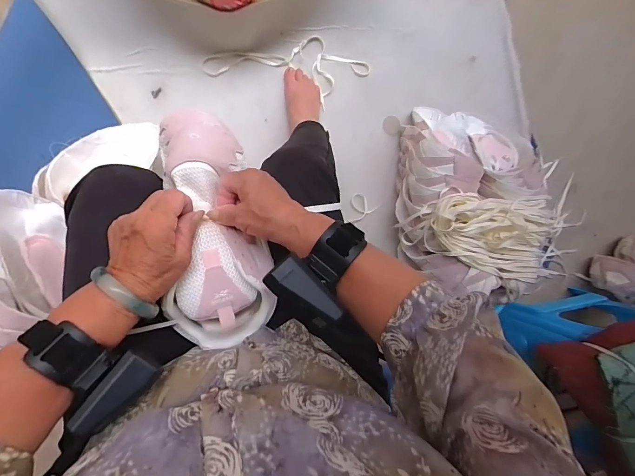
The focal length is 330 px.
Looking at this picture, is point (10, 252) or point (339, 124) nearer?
point (10, 252)

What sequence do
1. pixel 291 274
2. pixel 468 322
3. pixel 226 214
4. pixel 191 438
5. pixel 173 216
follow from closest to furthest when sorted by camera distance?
pixel 191 438, pixel 468 322, pixel 291 274, pixel 173 216, pixel 226 214

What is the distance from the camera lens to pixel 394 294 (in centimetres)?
26.4

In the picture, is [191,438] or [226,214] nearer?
[191,438]

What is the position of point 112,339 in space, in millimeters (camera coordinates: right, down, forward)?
(-170, 84, 271)

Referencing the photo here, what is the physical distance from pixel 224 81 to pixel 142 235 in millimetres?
605

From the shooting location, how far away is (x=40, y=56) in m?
0.647

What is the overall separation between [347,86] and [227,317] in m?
0.673

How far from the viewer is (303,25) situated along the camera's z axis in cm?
75.9

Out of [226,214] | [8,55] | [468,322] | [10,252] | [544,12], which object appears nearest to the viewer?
[468,322]

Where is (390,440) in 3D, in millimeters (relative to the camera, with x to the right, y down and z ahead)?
(49, 136, 220)

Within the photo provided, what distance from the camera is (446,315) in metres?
0.241

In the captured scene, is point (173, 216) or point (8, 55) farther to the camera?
point (8, 55)

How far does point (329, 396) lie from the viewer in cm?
25.7

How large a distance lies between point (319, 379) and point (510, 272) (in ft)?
1.923

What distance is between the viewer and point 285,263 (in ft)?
0.892

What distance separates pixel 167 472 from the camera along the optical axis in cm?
19.7

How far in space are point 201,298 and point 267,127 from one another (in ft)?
1.770

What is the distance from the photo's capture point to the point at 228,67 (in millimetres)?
757

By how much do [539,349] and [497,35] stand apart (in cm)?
74.2

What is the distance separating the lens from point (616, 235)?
0.961m

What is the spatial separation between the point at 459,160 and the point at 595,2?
3.234 feet

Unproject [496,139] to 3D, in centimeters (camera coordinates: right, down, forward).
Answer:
(44.6, -24.6, 81.4)
